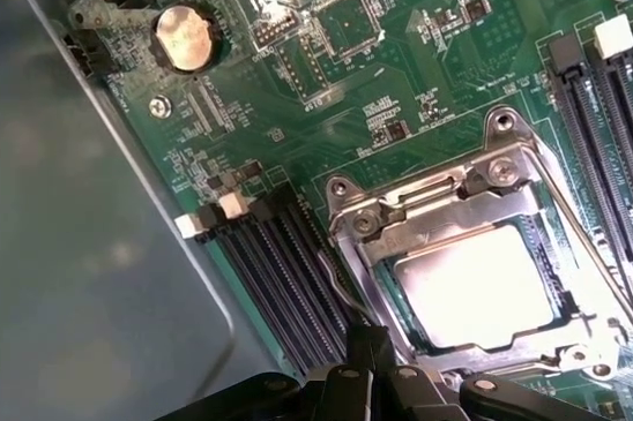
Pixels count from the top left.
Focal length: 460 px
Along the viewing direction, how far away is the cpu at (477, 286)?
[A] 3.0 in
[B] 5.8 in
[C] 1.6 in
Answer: B
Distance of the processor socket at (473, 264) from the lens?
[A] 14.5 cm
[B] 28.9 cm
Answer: A
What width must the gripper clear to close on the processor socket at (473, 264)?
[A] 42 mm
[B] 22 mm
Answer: A
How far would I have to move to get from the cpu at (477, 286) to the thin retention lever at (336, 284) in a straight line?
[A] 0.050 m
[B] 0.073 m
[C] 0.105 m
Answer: A
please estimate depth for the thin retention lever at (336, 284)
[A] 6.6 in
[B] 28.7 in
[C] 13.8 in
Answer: A
